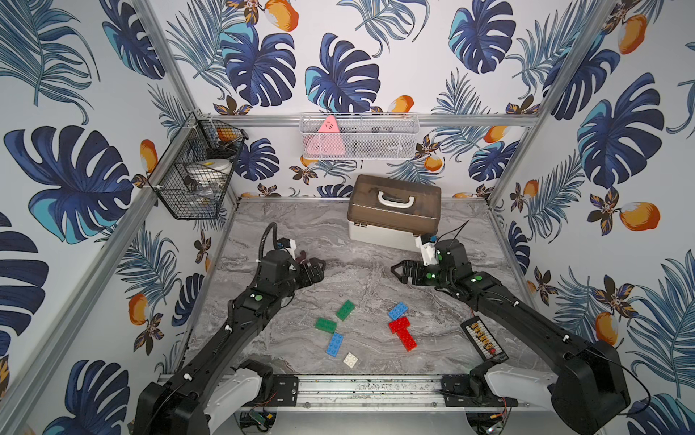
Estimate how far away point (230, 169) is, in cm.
84.4
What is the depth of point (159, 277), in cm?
78.5
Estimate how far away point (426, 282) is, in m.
0.734
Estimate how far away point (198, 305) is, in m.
0.974
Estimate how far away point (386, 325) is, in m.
0.880
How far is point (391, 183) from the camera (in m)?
1.168
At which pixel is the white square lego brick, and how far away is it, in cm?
(350, 360), 80.1 cm
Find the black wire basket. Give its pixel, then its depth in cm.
(192, 180), 83.8 cm
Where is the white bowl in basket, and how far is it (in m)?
(224, 165), 0.851 m
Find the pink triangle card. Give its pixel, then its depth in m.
(324, 142), 0.890 m
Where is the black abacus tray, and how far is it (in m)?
(477, 331), 0.850 m
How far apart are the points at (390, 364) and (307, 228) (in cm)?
60.7
